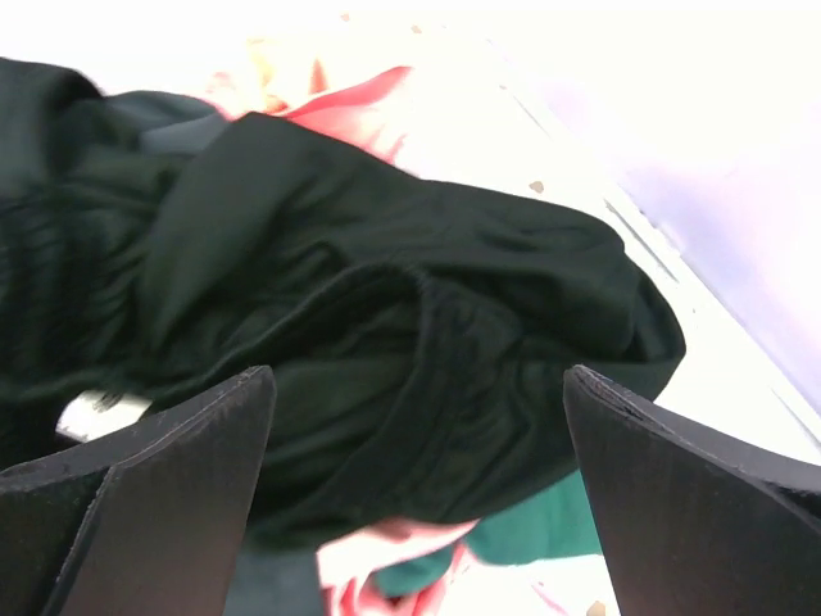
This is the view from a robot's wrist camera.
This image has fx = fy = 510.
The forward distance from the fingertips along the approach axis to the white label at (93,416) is 1.0 cm.
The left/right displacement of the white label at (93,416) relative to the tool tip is 12.3 cm left.
